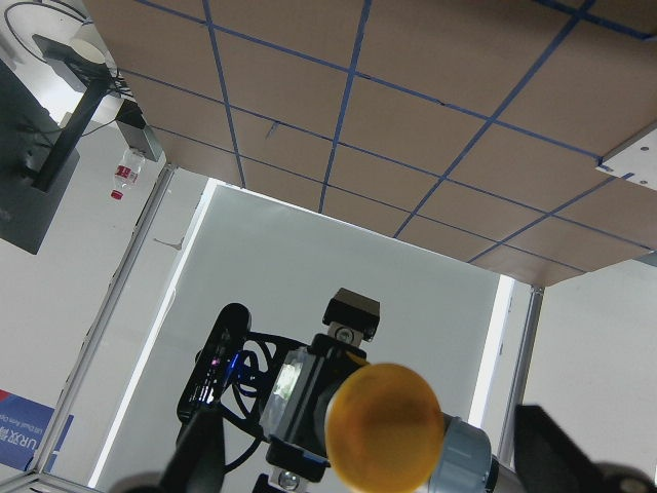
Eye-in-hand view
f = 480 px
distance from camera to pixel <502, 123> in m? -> approximately 0.78 meters
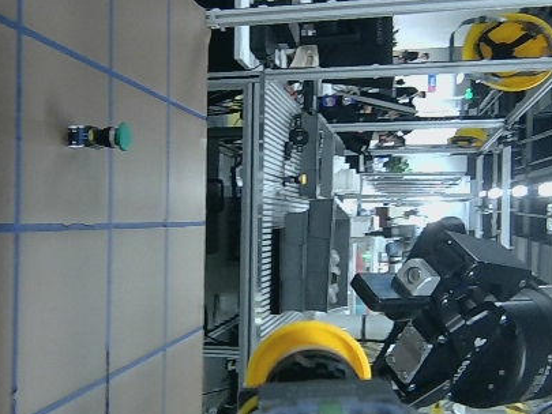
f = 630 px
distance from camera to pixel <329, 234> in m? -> approximately 2.21 meters
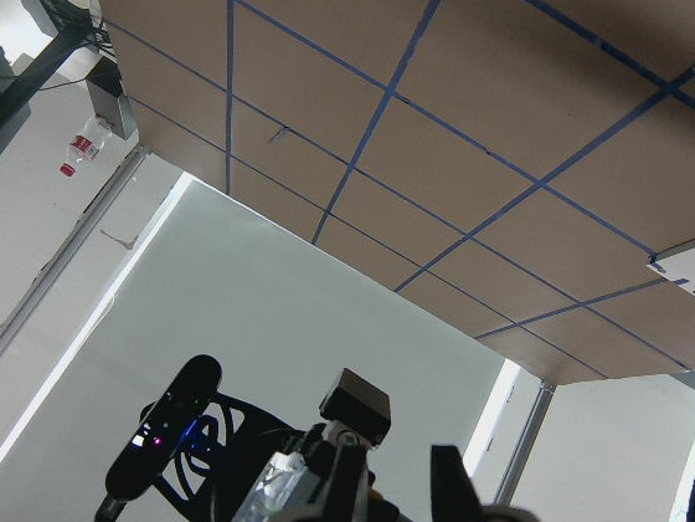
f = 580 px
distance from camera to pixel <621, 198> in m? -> approximately 0.73 meters
